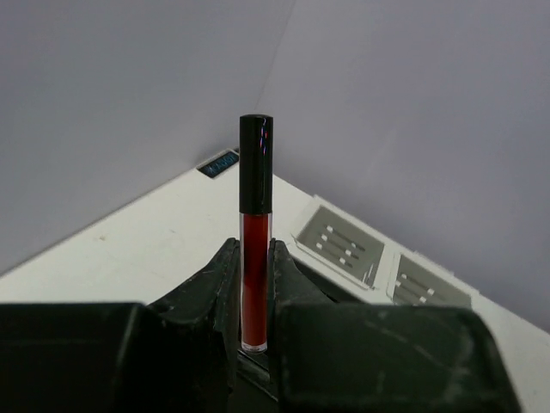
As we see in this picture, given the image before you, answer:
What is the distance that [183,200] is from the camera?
0.48m

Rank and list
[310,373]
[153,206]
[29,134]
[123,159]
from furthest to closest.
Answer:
1. [153,206]
2. [123,159]
3. [29,134]
4. [310,373]

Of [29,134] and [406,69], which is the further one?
[406,69]

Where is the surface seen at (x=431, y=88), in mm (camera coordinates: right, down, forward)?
(253, -188, 518)

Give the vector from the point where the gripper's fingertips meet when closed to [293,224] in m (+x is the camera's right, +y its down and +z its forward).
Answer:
(0.028, -0.003, 0.155)

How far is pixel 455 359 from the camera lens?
30 millimetres

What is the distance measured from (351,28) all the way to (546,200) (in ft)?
1.33

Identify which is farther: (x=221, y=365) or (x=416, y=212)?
(x=416, y=212)

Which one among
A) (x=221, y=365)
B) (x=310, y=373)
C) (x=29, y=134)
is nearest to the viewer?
(x=310, y=373)

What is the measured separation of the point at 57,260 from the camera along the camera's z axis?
33.6cm

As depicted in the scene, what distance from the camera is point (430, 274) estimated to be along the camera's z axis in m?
0.33

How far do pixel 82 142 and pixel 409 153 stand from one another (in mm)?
490

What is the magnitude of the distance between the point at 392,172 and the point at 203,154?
1.084 feet

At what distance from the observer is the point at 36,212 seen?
12.00 inches

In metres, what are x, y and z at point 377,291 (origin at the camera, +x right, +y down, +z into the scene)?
(0.089, 0.066, 0.274)

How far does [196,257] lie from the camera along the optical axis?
405 mm

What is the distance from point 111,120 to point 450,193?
0.53m

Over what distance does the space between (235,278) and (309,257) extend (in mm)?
182

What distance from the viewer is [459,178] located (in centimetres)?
55.6

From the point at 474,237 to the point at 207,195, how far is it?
18.29 inches

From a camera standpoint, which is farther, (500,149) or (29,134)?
(500,149)

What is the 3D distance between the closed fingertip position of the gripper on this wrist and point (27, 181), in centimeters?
23.8

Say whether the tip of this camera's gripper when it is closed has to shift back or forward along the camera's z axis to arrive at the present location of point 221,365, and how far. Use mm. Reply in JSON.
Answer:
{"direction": "back", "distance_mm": 85}

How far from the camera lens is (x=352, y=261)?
35.1cm

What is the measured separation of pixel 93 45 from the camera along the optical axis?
262mm

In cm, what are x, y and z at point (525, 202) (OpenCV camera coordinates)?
(40.9, -1.1, 53.1)

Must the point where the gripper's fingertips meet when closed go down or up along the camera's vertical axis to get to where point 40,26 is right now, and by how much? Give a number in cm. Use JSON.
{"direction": "up", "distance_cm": 13.8}
